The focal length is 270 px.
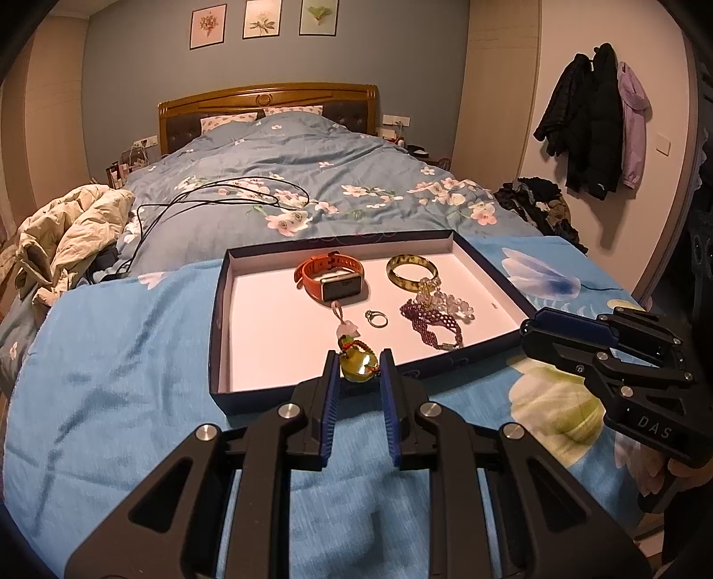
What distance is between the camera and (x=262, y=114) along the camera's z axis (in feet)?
5.489

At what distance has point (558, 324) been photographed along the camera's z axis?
0.137m

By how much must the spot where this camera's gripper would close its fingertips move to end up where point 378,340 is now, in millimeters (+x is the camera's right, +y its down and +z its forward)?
(18, 12, 109)

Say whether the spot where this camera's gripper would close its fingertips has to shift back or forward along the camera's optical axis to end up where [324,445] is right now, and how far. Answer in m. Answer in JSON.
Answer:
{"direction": "back", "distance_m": 0.060}

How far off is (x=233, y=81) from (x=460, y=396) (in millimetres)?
2425

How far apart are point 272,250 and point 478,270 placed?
0.251m

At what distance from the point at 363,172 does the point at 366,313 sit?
0.919 m

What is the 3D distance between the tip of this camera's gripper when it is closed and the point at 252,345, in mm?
131

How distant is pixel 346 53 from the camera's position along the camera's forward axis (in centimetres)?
161.0

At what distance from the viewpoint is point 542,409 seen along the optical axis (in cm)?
18.1

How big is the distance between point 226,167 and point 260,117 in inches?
49.25

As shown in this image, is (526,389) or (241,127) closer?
(526,389)

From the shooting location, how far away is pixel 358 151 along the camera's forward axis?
1227 mm

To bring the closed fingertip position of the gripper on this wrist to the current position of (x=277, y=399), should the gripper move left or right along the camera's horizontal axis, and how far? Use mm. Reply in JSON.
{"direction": "left", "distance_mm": 54}

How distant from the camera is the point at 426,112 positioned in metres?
2.097

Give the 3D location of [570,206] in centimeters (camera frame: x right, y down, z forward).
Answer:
(134.5, -51.6, 129.0)

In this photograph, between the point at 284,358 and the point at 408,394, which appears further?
the point at 284,358

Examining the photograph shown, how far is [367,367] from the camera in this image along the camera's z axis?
4.78 inches

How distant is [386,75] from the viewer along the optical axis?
1.800m

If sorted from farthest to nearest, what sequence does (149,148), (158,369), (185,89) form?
(149,148), (185,89), (158,369)

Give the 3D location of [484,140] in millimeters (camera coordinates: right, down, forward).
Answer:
(1080, -1263, 1921)

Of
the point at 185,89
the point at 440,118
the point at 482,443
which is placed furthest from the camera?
the point at 440,118

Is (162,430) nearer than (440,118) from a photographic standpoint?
Yes

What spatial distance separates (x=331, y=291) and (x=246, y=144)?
1281mm

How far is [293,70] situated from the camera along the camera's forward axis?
5.312 feet

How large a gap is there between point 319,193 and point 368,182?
8.73 inches

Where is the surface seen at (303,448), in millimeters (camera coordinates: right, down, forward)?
(-16, 46, 68)
